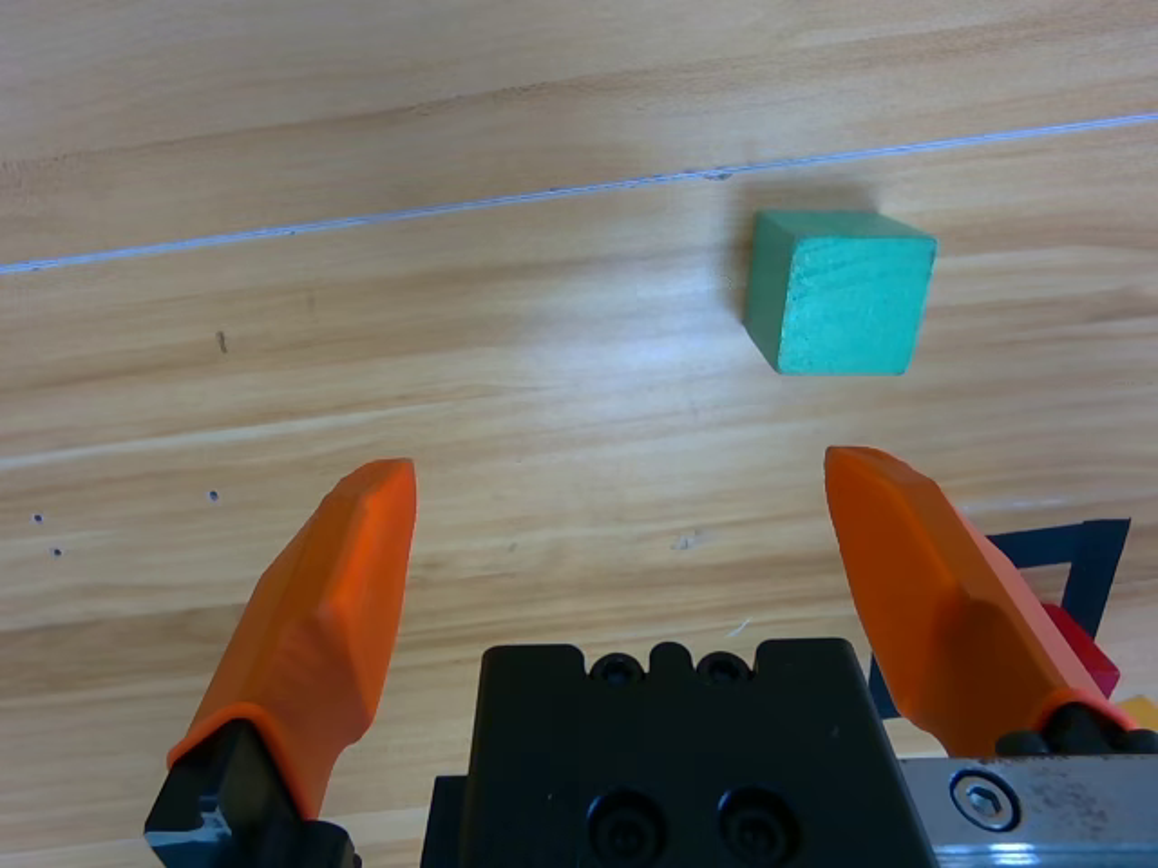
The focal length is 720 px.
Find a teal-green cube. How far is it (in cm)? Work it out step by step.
Location: (838, 288)
Edge pixels: (750, 290), (925, 295)
Size in pixels = √((925 - 750)² + (295 - 290)²) = 175 px
Real size ≈ 5.1 cm
Depth = focal length · real size / size in pixels = 720 · 5.1 / 175 = 21.0 cm
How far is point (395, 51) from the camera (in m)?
0.202
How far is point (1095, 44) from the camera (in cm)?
20.7
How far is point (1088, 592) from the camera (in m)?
0.304
